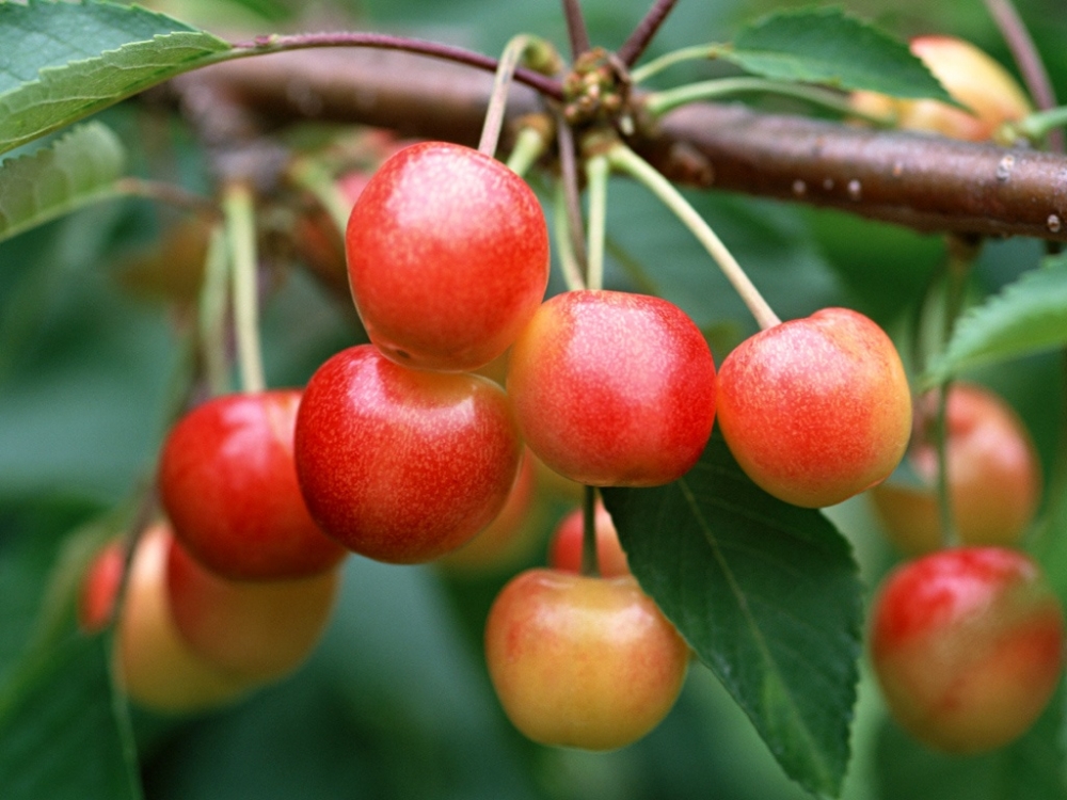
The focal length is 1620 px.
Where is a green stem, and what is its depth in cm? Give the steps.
Location: (749, 86)
Opposite edges: (649, 95), (890, 121)
Size in pixels = √((890 - 649)² + (121 - 95)²) = 242 px
True size ≈ 3.1 cm
Distance from the camera = focal length × true size / size in pixels = 1620 × 3.1 / 242 = 20.8 cm
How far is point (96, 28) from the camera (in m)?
0.173
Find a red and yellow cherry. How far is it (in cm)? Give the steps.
Location: (446, 257)
Opposite edges: (446, 142), (446, 368)
Size in pixels = 368 - 142 = 226 px
True size ≈ 2.2 cm
Distance from the camera = focal length × true size / size in pixels = 1620 × 2.2 / 226 = 15.8 cm
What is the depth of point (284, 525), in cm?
19.3
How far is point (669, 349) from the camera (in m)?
0.162
